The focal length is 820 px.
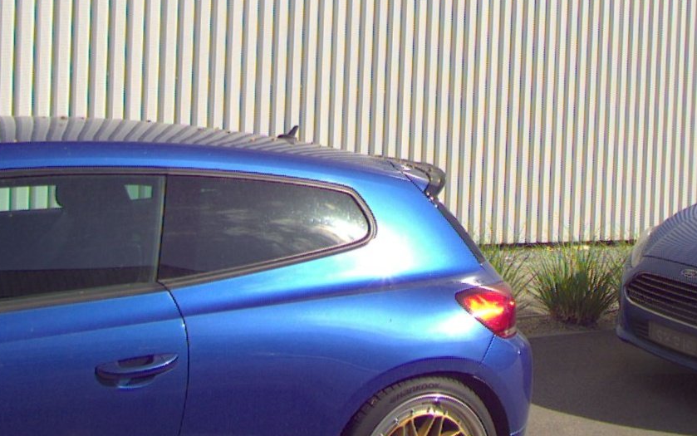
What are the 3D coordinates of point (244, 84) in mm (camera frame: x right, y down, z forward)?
(-932, -1150, 7209)

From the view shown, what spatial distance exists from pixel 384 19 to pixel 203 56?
1.87m

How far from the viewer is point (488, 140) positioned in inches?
336

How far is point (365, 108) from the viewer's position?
785 centimetres

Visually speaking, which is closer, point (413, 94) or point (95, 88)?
point (95, 88)

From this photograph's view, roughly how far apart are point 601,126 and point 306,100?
3648 mm

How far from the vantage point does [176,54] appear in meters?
6.94

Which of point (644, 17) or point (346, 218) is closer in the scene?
point (346, 218)

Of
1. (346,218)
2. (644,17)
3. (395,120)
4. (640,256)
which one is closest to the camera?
(346,218)

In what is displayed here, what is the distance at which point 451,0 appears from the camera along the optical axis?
815 cm

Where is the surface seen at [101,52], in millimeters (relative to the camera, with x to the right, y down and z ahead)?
(-2060, -1323, 6643)

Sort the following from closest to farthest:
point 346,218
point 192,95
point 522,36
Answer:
point 346,218 < point 192,95 < point 522,36

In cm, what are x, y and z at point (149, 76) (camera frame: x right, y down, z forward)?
(-170, -116, 686)

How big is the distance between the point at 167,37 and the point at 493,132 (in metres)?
3.57

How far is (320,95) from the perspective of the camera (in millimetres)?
7597

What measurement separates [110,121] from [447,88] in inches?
133

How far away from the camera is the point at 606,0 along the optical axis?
29.8ft

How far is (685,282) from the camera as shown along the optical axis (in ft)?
14.6

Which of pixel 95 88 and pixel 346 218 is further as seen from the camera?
pixel 95 88

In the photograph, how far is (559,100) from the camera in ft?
29.2

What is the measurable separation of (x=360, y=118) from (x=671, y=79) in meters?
4.17

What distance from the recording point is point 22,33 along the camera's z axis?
6342mm

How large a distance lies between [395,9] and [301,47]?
1.06 metres
